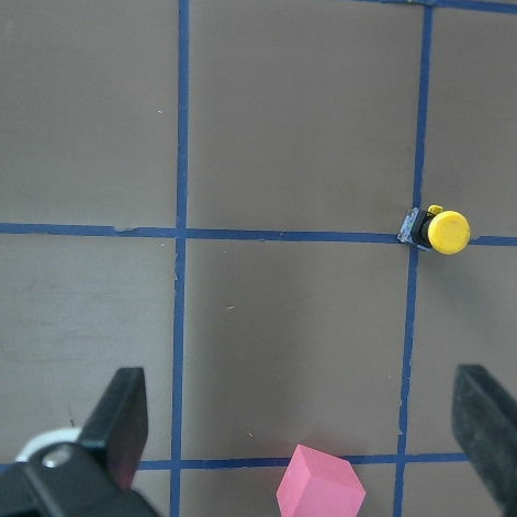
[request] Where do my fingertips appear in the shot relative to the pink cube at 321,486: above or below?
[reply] The fingertips appear above the pink cube at 321,486 in the shot.
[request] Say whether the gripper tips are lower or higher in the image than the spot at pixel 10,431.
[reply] The gripper tips are higher in the image.
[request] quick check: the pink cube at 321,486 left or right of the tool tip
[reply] I'm going with right.
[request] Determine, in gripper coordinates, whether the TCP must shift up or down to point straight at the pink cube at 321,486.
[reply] Move the gripper down.
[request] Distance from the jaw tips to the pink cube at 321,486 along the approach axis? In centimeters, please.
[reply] Approximately 27.1 cm.
